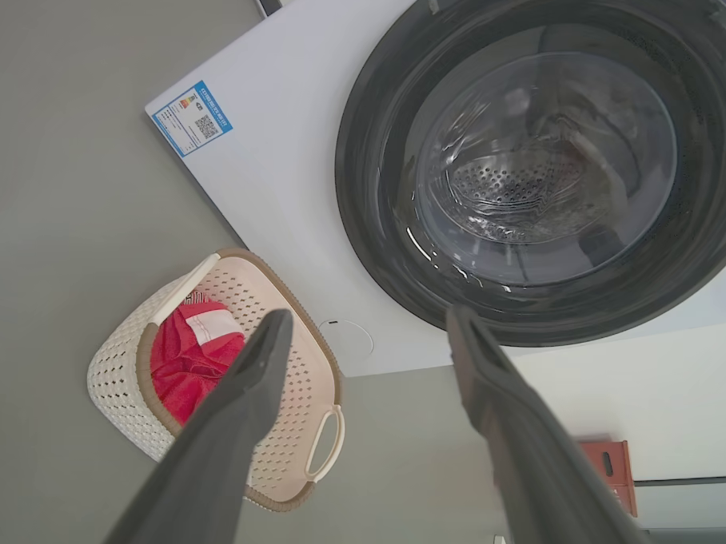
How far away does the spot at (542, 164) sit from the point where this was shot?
Approximately 54.0 cm
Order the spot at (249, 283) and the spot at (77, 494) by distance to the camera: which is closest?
The spot at (77, 494)
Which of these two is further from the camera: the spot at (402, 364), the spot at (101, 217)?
The spot at (402, 364)
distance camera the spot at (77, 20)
Approximately 60.6 cm
